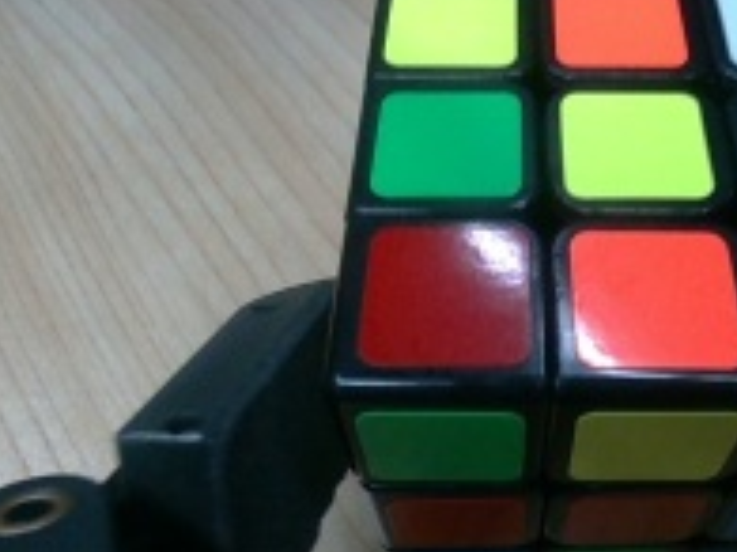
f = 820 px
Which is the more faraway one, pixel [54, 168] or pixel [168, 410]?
Pixel [54, 168]
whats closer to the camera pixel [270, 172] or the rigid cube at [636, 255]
The rigid cube at [636, 255]
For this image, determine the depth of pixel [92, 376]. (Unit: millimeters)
Approx. 138 millimeters
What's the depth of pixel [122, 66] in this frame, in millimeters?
Approx. 183 millimeters
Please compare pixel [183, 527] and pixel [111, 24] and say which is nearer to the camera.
Pixel [183, 527]
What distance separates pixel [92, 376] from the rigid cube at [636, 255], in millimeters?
Approx. 100 millimeters
